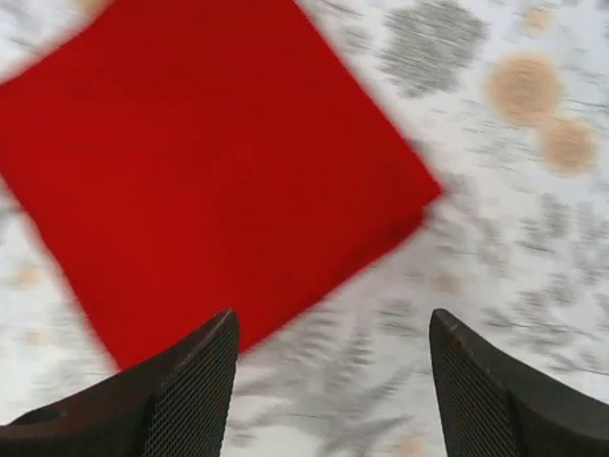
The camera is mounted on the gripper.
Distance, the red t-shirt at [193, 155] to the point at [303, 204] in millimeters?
The red t-shirt at [193, 155] and the point at [303, 204] sit about 78 mm from each other.
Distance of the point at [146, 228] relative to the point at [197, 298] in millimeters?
The estimated distance from the point at [146, 228] to the point at [197, 298] is 56 mm.
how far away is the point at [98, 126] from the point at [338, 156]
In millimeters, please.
The estimated distance from the point at [98, 126] to the point at [338, 156] is 161 mm.
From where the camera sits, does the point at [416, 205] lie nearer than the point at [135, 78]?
Yep
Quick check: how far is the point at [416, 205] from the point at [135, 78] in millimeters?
A string stretched from the point at [416, 205] to the point at [135, 78] would measure 197 mm.
